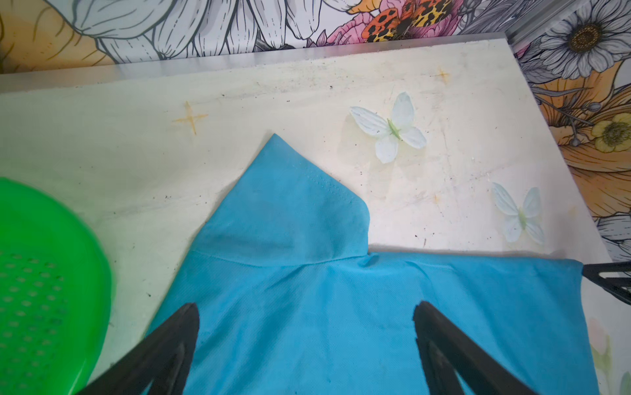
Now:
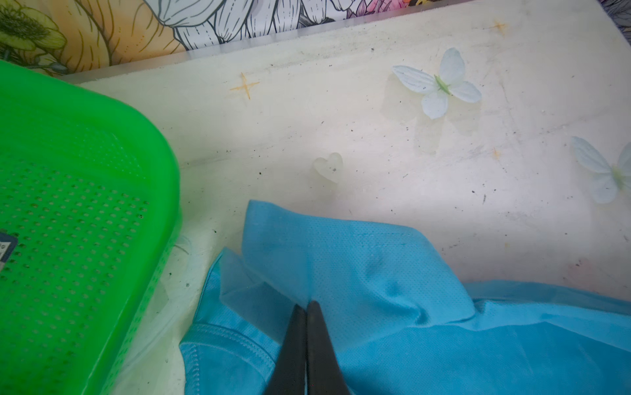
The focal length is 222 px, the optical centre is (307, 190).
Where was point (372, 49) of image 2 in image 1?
[330, 87]
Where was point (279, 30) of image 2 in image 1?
[233, 51]
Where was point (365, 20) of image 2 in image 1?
[325, 54]
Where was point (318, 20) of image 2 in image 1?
[277, 45]
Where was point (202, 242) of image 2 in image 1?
[132, 309]
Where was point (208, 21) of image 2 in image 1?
[144, 35]
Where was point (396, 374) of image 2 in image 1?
out of view
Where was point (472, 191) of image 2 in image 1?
[415, 235]
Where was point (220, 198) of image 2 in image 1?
[156, 254]
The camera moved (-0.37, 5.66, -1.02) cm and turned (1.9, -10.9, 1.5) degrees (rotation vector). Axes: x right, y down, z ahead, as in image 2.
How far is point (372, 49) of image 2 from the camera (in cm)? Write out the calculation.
In image 1: (330, 87)
Lens distortion: small, but non-square pixels can throw off triangulation
Depth by eye ≈ 29.6 cm
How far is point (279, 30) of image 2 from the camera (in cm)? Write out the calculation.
In image 1: (233, 51)
Lens distortion: small, but non-square pixels can throw off triangulation
Depth by eye ≈ 31.3 cm
